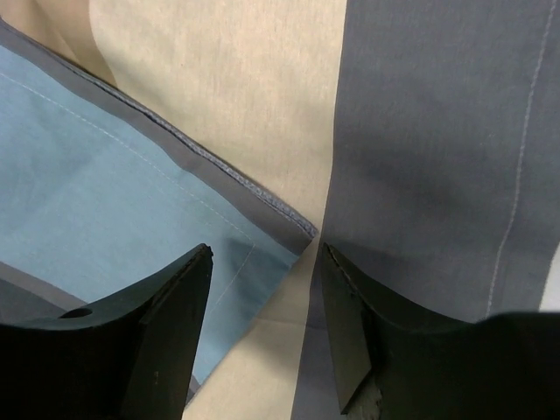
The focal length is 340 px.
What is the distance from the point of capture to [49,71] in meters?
0.154

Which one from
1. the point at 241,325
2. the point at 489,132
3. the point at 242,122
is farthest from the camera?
the point at 241,325

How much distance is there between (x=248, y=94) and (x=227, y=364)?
0.146 metres

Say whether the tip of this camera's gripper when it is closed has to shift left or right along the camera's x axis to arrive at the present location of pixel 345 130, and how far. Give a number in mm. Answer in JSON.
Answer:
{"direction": "right", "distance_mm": 34}

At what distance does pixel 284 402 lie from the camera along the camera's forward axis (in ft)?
0.631

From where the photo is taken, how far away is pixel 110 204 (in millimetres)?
180

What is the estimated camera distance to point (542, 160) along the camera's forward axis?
13.2 cm

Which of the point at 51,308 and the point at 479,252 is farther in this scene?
the point at 51,308

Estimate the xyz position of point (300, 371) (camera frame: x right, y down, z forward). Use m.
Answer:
(0.011, 0.084, 0.184)

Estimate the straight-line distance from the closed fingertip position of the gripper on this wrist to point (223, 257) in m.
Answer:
0.032

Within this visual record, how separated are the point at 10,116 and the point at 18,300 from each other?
0.326 feet

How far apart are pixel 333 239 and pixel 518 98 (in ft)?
0.302

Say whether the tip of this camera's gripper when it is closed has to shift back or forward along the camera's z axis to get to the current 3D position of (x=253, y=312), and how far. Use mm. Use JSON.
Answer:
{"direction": "forward", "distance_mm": 28}

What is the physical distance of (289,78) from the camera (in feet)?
0.484

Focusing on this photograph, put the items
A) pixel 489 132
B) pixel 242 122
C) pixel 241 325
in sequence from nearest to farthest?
1. pixel 489 132
2. pixel 242 122
3. pixel 241 325

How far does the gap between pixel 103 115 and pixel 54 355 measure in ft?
0.460

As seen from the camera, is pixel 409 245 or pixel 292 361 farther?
pixel 292 361

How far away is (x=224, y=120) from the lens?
0.157m

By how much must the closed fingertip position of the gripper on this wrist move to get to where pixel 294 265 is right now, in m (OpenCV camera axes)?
(0.013, 0.008, 0.020)

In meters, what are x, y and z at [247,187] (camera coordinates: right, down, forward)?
(-0.015, -0.013, 0.160)

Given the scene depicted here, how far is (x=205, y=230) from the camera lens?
17.2 centimetres

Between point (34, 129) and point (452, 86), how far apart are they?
0.190 meters

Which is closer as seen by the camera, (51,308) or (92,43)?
(92,43)

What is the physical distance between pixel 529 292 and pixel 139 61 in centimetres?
20.1

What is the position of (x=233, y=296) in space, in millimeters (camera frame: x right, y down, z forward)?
(-24, 42, 177)

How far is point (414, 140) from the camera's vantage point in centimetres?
14.2

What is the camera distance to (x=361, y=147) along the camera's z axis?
14.8cm
